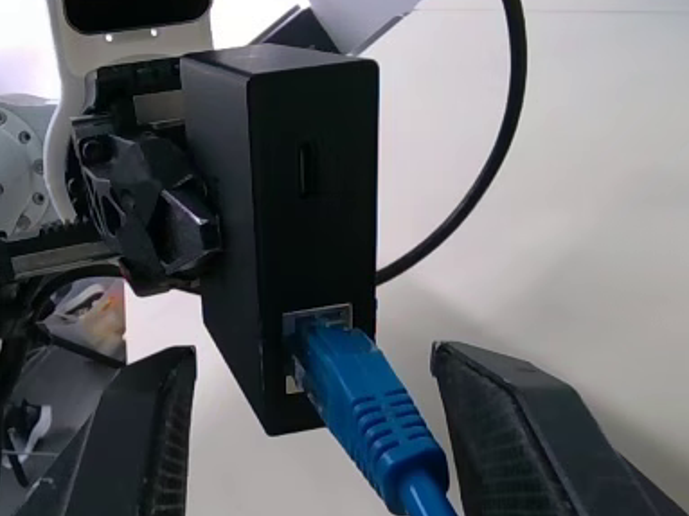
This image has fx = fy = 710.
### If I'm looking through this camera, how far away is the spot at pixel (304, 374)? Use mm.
118 mm.

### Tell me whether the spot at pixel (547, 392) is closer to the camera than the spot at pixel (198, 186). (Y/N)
Y.

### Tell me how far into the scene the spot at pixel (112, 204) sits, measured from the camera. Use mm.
155 mm.

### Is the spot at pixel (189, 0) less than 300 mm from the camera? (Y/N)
Y.

